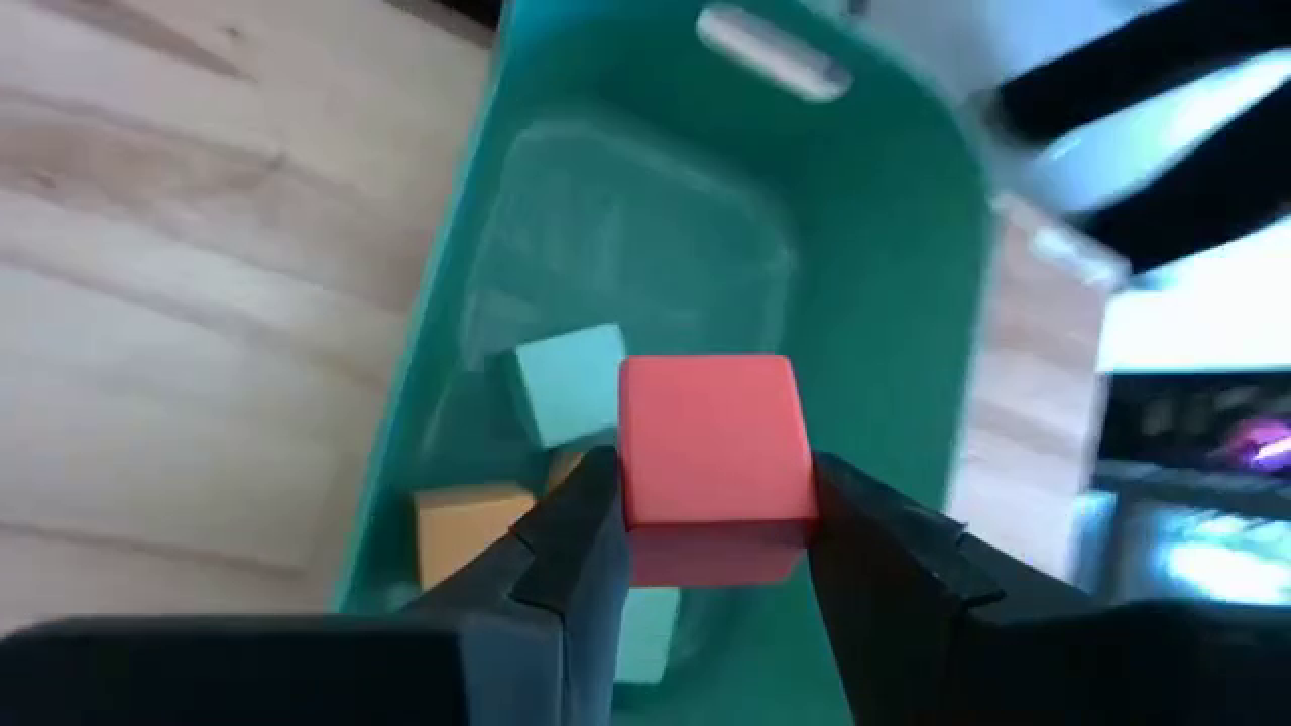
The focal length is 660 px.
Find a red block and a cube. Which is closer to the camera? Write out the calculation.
Red block: at (719, 493), depth ≈ 9.6 cm
Cube: at (567, 364), depth ≈ 18.2 cm
Comparison: 9.6 < 18.2
Answer: red block
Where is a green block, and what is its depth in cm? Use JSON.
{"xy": [652, 603], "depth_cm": 19.5}
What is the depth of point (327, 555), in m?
0.187
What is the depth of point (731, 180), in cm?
23.7
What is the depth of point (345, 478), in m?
0.189
